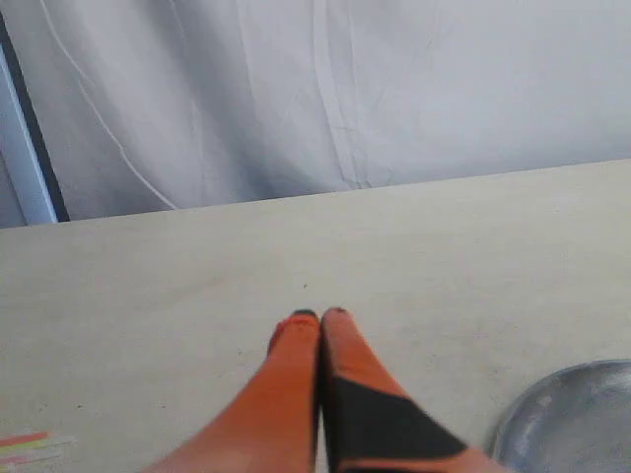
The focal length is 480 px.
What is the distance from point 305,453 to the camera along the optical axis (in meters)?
0.062

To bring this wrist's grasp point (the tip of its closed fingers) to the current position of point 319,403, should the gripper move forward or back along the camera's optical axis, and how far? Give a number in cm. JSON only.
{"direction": "back", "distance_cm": 2.1}

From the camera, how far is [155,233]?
2.000 feet

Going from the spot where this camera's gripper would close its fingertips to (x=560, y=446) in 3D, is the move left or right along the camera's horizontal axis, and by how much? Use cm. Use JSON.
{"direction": "right", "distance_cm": 15.6}

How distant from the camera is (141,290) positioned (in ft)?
1.629

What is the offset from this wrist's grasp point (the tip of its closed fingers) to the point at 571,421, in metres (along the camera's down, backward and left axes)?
(0.107, -0.209, -0.171)

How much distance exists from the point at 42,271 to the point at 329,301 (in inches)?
12.69

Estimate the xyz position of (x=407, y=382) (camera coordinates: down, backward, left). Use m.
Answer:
(0.128, -0.371, -0.072)

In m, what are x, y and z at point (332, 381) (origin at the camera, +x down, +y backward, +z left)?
(0.029, -0.085, -0.003)

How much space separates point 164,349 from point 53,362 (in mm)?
90

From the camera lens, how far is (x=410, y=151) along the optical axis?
738 mm

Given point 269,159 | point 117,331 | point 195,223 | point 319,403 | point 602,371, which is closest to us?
point 319,403

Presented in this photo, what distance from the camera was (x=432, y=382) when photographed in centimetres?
37.0

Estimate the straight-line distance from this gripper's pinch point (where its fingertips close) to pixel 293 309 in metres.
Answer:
0.343

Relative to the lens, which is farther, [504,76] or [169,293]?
[504,76]

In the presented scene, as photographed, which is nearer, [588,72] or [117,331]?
[117,331]

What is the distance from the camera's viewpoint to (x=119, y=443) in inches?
13.15

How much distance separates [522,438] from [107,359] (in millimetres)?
320

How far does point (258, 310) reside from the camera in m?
0.457

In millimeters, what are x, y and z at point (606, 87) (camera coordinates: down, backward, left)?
(-189, -728, -435)

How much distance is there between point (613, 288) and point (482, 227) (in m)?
0.156

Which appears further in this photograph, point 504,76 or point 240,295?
point 504,76

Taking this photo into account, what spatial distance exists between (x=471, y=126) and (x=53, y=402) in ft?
2.060

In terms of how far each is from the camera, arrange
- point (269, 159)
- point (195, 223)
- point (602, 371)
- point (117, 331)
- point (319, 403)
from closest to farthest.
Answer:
point (319, 403) < point (602, 371) < point (117, 331) < point (195, 223) < point (269, 159)

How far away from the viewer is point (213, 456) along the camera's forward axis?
0.061 meters

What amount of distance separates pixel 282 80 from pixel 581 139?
0.471m

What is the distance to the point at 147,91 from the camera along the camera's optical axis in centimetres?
66.7
